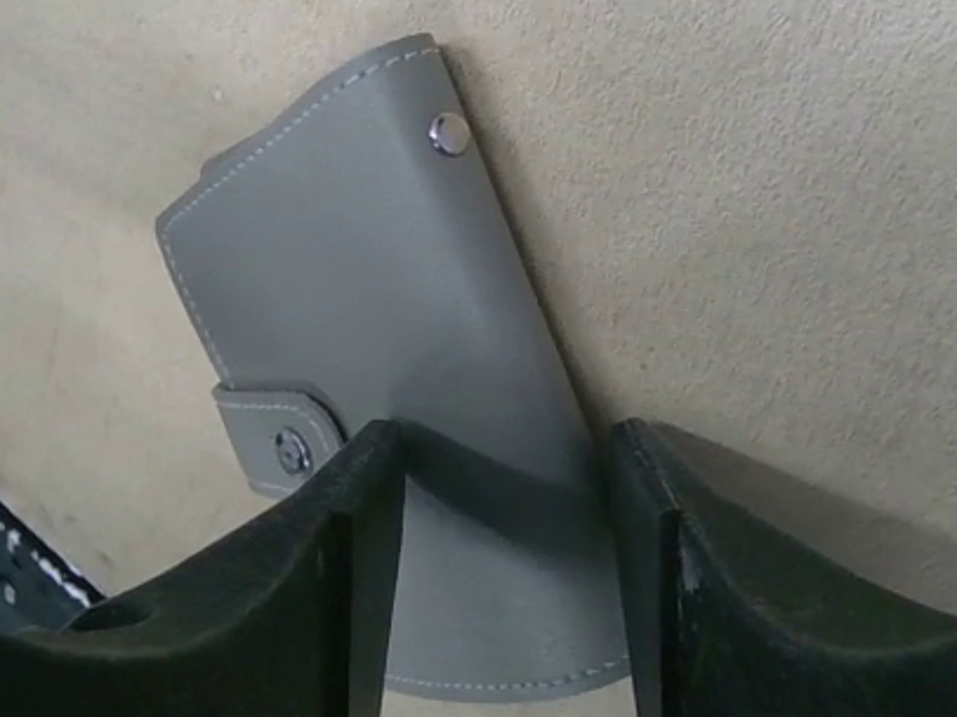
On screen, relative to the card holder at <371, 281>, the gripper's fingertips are lower.
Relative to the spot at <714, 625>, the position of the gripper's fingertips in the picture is higher.
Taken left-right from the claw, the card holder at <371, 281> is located 2.2 centimeters left.
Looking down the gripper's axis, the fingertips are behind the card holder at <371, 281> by 2.0 centimeters.
